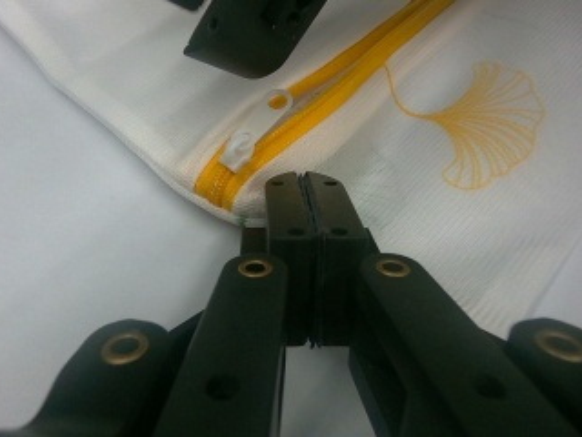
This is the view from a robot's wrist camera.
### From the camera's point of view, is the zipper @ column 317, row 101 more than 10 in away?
No

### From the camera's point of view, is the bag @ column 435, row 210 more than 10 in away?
No

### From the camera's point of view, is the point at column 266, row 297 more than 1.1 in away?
Yes

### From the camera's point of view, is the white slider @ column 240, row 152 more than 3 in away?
Yes

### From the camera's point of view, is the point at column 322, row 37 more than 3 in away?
Yes

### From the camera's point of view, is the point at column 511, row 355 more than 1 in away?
Yes

